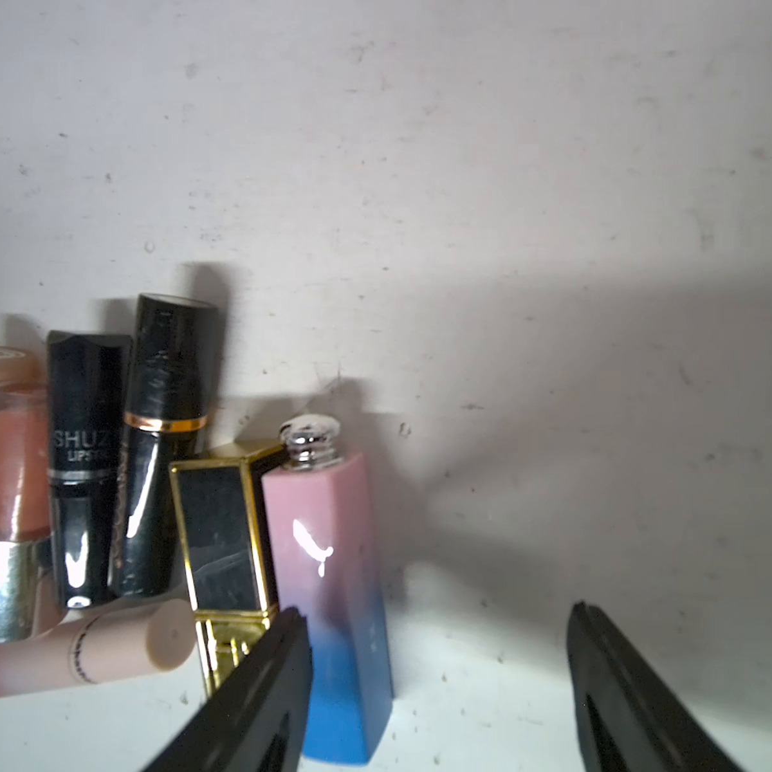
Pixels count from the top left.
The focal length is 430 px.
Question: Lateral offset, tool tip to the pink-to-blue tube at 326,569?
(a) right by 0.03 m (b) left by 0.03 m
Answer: b

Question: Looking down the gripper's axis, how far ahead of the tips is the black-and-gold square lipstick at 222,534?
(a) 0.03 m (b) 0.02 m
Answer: b

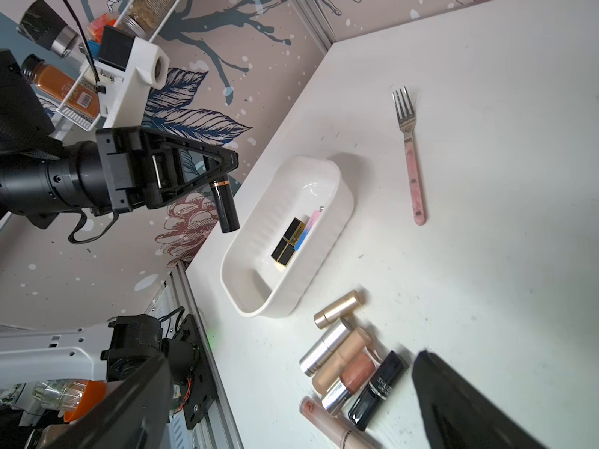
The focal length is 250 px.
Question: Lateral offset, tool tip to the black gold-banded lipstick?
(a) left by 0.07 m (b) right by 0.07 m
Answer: a

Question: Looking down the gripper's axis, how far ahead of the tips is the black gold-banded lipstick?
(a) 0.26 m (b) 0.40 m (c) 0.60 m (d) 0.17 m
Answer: d

